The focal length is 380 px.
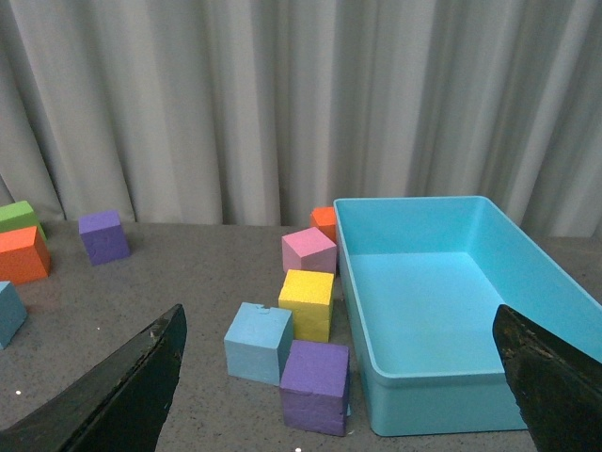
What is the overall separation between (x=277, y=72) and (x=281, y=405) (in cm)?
49.4

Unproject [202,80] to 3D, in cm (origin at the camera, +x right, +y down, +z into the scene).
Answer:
(-15.6, -23.7, 58.9)

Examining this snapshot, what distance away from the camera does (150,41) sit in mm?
539

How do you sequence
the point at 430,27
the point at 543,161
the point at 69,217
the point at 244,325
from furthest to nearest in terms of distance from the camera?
the point at 69,217
the point at 543,161
the point at 430,27
the point at 244,325

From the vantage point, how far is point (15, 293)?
48.0cm

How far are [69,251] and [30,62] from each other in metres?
0.298

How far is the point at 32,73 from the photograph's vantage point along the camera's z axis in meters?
0.592

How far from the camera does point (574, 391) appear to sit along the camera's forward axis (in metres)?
0.073

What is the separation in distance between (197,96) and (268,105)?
0.114 metres

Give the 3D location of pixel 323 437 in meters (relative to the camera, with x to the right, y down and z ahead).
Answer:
(0.021, 0.198, 0.356)

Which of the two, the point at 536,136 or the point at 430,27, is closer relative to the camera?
the point at 430,27

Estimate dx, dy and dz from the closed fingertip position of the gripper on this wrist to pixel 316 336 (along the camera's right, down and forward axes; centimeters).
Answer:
(1.0, 10.6, 35.6)

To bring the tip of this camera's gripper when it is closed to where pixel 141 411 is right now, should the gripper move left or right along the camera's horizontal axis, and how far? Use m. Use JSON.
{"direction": "left", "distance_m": 0.041}

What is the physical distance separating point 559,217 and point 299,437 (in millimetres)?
627

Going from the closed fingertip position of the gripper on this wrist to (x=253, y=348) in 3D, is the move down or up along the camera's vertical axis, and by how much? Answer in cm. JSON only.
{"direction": "down", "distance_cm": 10.0}

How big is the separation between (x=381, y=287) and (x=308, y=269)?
11.3 centimetres

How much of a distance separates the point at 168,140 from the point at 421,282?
18.22 inches

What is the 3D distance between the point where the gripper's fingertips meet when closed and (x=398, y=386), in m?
0.242

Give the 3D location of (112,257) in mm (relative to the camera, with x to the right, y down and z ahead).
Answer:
(-307, 44, 604)

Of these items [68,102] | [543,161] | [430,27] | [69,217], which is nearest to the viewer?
[430,27]

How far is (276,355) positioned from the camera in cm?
38.4

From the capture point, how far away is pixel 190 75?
57.5cm

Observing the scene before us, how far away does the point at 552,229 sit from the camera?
2.318ft

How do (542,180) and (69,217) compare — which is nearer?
(542,180)

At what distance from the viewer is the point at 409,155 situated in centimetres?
63.9

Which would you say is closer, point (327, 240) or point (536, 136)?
point (327, 240)

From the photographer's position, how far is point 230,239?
2.183 feet
